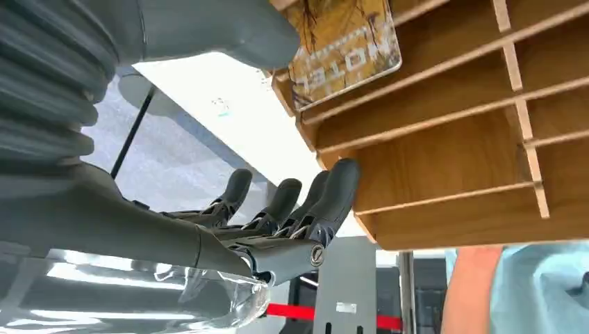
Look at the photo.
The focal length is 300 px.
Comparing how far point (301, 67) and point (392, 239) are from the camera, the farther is point (392, 239).
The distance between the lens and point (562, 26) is 5 inches.
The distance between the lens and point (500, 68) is 5 inches.
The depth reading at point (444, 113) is 6 inches.
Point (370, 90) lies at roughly 6 inches from the camera.
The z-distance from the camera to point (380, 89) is 6 inches.
